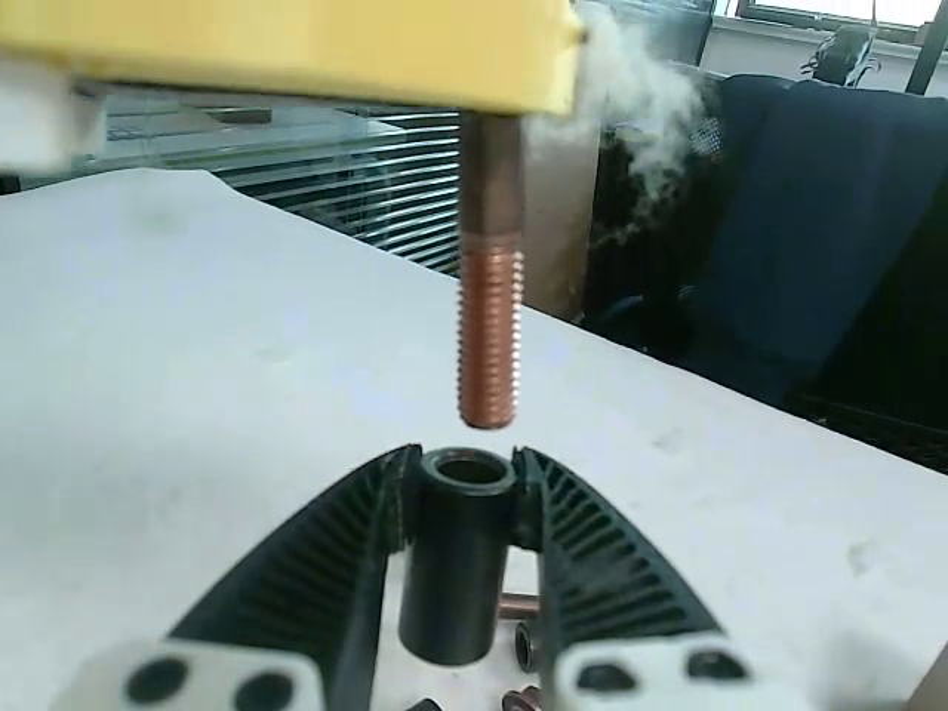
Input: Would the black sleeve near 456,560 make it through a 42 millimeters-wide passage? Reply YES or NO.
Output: YES.
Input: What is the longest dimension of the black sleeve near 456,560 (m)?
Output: 0.041 meters.
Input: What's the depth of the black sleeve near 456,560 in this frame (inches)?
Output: 4.8 inches.
